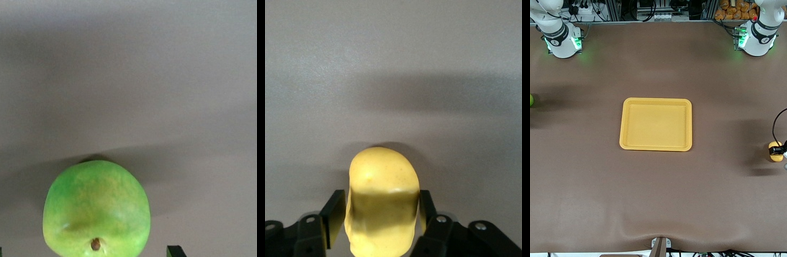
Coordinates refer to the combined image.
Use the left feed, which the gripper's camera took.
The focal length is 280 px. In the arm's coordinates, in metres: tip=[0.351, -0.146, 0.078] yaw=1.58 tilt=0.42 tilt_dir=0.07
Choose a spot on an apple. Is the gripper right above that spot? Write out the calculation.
Apple: at (96, 215)
Where the gripper would land: (85, 226)
Offset right in the image ≈ 0.007 m
Offset up in the image ≈ 0.007 m
Image right, in the arm's axes = (cos(yaw), sin(yaw)) = (cos(1.58), sin(1.58)) = (-0.009, 1.000)
Image up, in the arm's axes = (-sin(yaw), cos(yaw)) = (-1.000, -0.009)
Move = offset right · image right + offset up · image up = 0.007 · (-0.009, 1.000) + 0.007 · (-1.000, -0.009) = (-0.007, 0.007) m
New position = tip + move = (0.351, -0.146) + (-0.007, 0.007) = (0.344, -0.139) m
Distance to move = √((-0.007)² + 0.007²) = 0.010 m
Lined up (within 0.02 m)? 0.010 < 0.02, so yes
